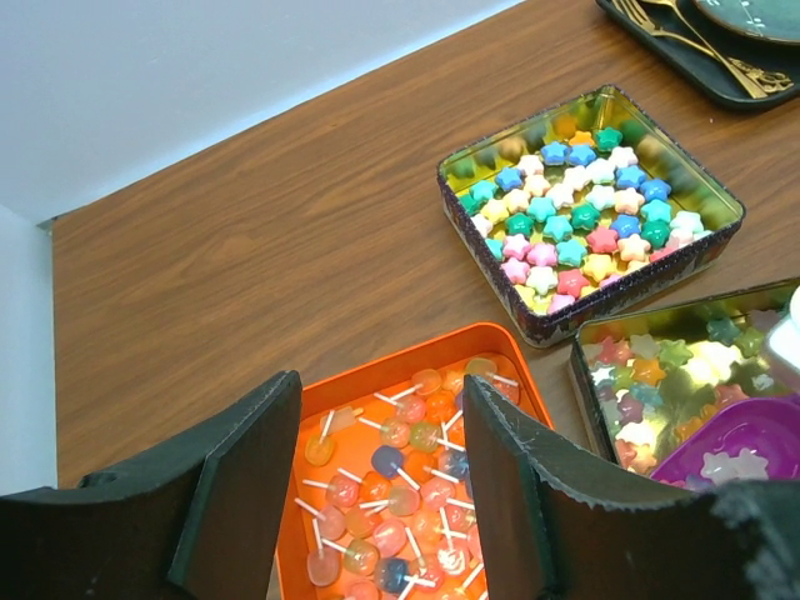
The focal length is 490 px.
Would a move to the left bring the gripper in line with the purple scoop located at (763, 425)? No
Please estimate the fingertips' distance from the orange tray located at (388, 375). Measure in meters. Approximately 0.210 m
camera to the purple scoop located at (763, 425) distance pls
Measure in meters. Approximately 0.281 m
